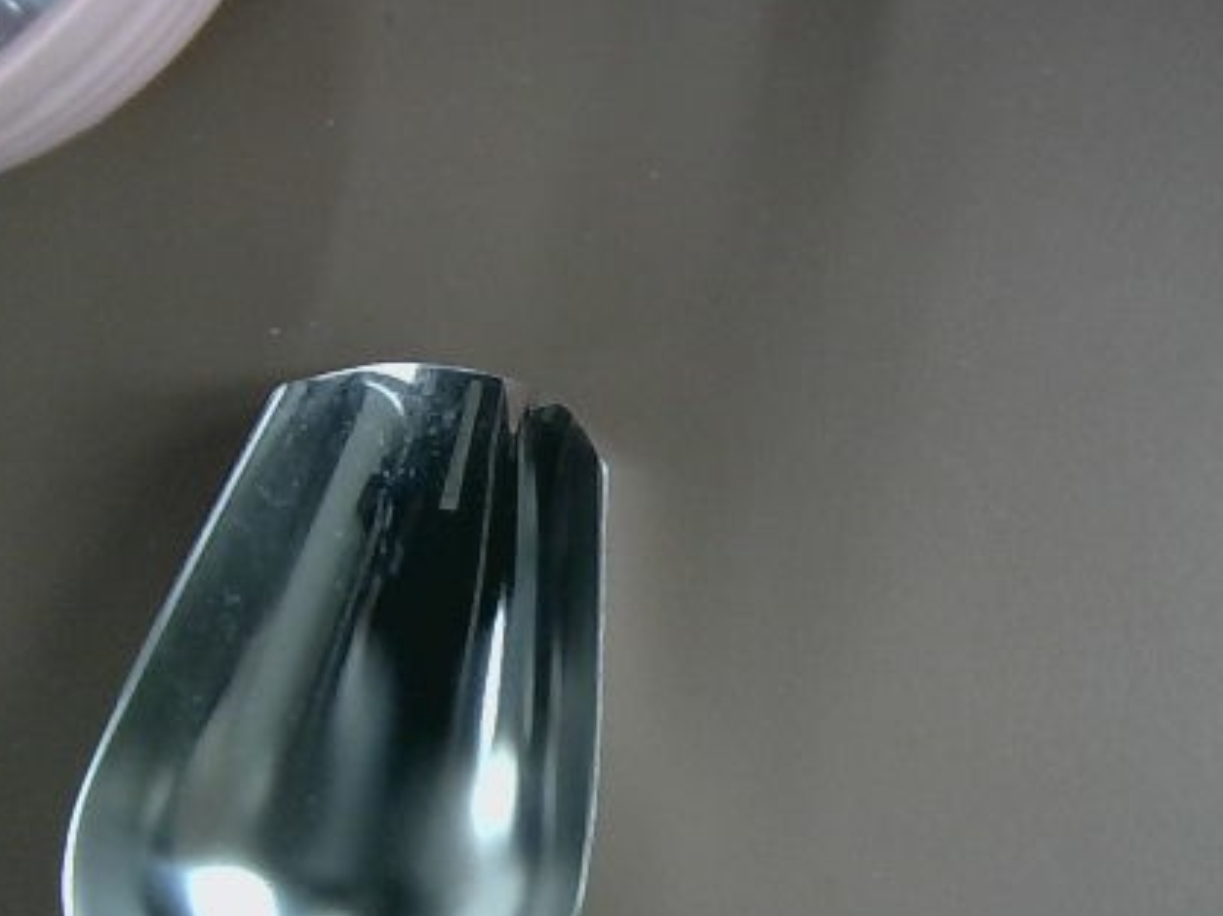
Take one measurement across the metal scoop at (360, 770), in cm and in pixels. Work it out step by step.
True size ≈ 9.5 cm
Endpoints: (133, 671), (586, 869)
Size in the image = √((586 - 133)² + (869 - 671)²) = 494 px
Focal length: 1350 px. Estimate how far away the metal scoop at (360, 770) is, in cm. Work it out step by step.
Depth = focal length × true size / size in the image = 1350 × 9.5 / 494 = 26.0 cm
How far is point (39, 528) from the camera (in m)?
0.295
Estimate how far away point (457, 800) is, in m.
0.274
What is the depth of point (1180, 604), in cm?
29.8
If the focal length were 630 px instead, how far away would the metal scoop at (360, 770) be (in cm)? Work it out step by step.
Depth = focal length × true size / size in the image = 630 × 9.5 / 494 = 12.1 cm
